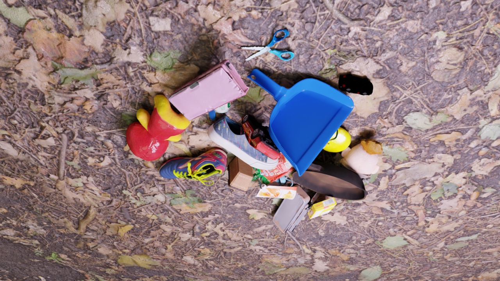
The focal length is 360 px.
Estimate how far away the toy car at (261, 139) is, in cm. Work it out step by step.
Edges: (248, 114), (272, 159)
True span ≈ 13.4 cm
Span in the image = √((272 − 248)² + (159 − 114)²) = 51 px
Depth = focal length × true span / span in the image = 360 × 13.4 / 51 = 94.6 cm
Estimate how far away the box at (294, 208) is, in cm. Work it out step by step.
Edges: (305, 192), (278, 227)
True span ≈ 16.1 cm
Span in the image = √((305 − 278)² + (227 − 192)²) = 44 px
Depth = focal length × true span / span in the image = 360 × 16.1 / 44 = 131.7 cm
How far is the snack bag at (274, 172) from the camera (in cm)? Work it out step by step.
Edges: (252, 180), (289, 162)
True span ≈ 13.1 cm
Span in the image = √((289 − 252)² + (180 − 162)²) = 41 px
Depth = focal length × true span / span in the image = 360 × 13.1 / 41 = 115.0 cm
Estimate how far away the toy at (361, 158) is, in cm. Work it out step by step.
Edges: (341, 154), (381, 154)
True span ≈ 12.1 cm
Span in the image = 381 − 341 = 40 px
Depth = focal length × true span / span in the image = 360 × 12.1 / 40 = 108.9 cm
